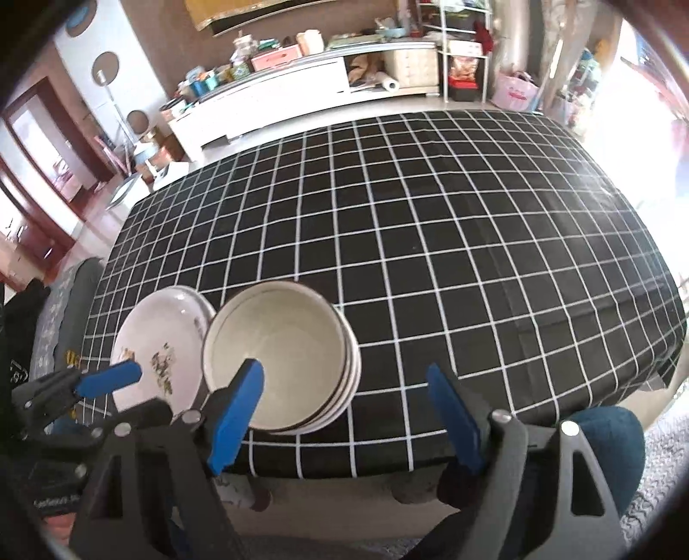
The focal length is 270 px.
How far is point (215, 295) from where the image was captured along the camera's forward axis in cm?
30.6

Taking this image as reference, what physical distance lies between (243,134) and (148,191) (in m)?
0.749

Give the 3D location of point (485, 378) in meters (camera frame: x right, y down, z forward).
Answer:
(0.127, 0.079, 0.207)

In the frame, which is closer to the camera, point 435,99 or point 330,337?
point 330,337

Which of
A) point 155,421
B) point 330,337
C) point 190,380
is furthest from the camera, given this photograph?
point 190,380

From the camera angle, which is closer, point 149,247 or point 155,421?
point 155,421

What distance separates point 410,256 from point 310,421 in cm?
20.2

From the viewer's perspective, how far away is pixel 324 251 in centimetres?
30.5

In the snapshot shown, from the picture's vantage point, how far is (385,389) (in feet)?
0.724

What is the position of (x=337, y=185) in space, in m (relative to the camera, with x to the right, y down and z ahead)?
(-0.012, -0.153, 0.358)

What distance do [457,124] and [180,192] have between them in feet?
1.935

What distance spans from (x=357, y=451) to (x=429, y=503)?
447 millimetres

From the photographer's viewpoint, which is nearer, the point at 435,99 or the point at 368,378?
the point at 368,378

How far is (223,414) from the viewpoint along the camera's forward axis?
0.246 feet

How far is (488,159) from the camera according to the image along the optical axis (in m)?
0.342

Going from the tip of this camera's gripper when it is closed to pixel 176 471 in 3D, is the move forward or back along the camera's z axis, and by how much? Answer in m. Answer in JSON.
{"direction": "back", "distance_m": 0.082}

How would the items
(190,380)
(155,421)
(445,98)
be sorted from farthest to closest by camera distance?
(445,98)
(190,380)
(155,421)

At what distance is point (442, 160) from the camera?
35.2cm

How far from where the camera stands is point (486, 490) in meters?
0.041

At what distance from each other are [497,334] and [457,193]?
19.8 cm

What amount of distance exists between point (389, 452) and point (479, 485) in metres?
0.173

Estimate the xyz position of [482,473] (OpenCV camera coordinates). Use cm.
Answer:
(3.7, 4.9, 5.2)

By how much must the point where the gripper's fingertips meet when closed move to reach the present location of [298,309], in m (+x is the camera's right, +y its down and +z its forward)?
(-0.035, -0.024, 0.057)

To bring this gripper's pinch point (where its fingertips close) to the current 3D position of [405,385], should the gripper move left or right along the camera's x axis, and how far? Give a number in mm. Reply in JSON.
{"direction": "right", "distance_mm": 52}

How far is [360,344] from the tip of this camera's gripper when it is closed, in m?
0.118

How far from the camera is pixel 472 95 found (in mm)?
1189

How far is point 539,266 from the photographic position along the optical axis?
0.803 feet
